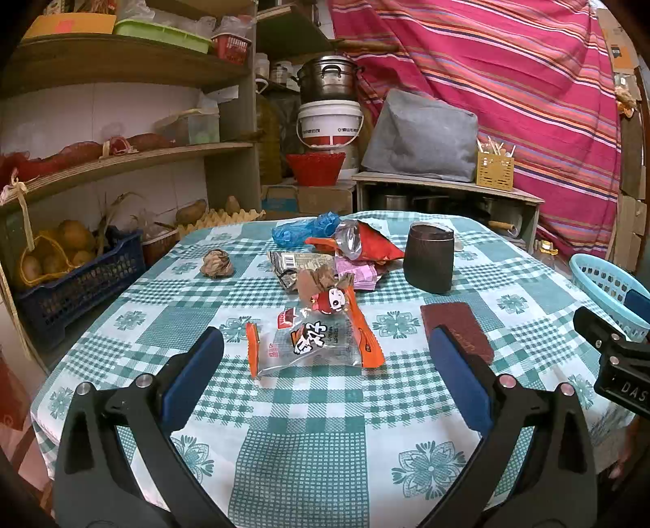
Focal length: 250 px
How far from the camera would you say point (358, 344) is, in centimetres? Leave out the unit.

17.9

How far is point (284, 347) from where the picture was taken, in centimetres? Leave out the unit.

19.7

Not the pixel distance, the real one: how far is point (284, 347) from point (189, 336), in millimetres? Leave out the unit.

110

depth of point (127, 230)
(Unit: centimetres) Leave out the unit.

50.3

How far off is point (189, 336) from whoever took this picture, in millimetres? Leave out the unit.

224

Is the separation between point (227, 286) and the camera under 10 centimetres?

No

